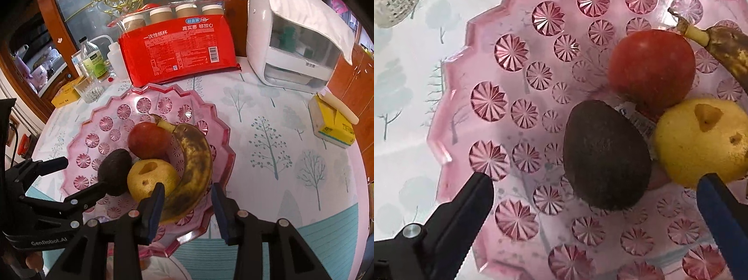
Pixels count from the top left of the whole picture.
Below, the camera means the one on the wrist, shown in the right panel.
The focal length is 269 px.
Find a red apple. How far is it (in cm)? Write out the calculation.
Position in the image: (652, 69)
Edges: (620, 40), (686, 95)
Size in pixels = √((686 - 620)² + (95 - 40)²) = 86 px
Physical size ≈ 6.1 cm
Distance = focal length · physical size / size in pixels = 269 · 6.1 / 86 = 19.1 cm
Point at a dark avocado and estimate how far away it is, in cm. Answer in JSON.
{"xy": [602, 152], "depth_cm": 15.9}
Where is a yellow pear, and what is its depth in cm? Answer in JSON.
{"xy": [707, 143], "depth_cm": 15.1}
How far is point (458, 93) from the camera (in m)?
0.165
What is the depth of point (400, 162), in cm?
20.2
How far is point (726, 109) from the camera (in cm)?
16.2
